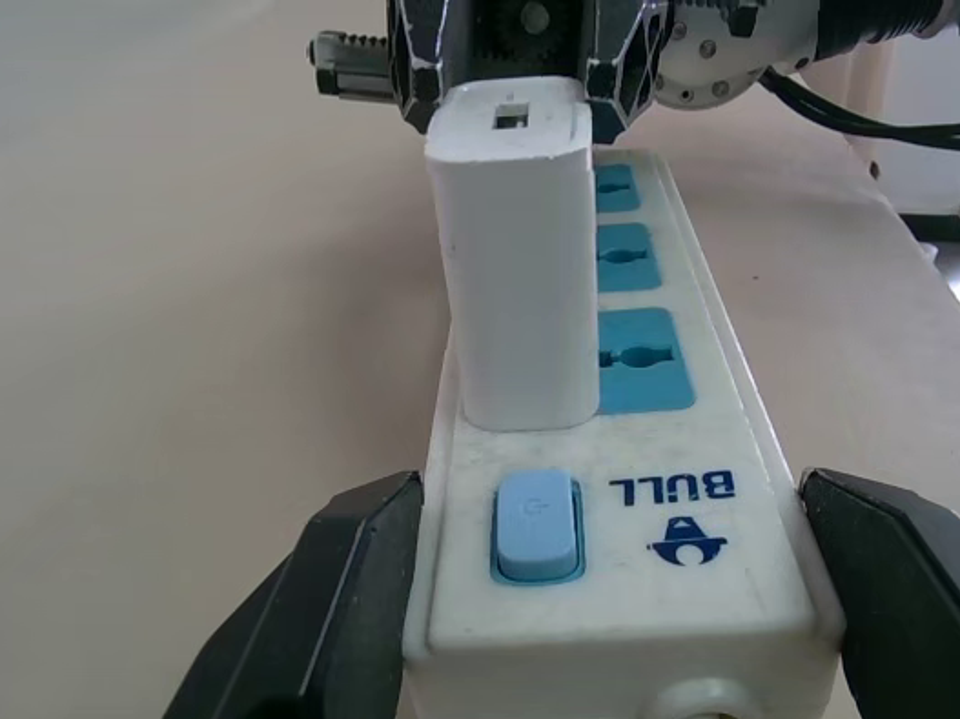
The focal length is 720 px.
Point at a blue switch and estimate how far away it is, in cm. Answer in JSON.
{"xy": [536, 528], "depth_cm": 10.0}
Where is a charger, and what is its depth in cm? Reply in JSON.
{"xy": [514, 255], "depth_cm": 10.2}
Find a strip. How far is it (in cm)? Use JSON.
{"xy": [687, 494], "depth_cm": 10.8}
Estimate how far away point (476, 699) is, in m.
0.097
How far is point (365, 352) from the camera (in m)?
0.194
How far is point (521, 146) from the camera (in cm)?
9.4
